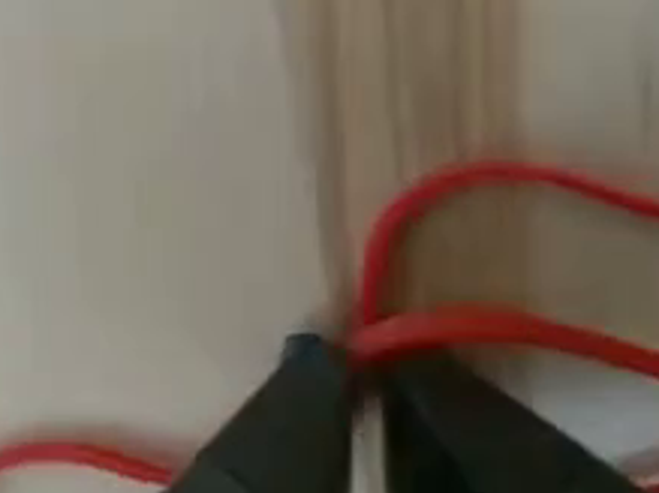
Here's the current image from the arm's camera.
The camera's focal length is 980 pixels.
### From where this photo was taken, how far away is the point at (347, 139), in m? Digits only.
0.10

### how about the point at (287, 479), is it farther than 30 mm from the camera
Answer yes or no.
yes

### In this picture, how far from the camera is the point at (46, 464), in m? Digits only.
0.12

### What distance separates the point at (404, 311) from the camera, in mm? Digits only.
106

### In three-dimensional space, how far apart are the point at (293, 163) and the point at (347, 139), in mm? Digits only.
6

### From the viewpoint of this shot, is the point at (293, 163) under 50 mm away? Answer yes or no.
no

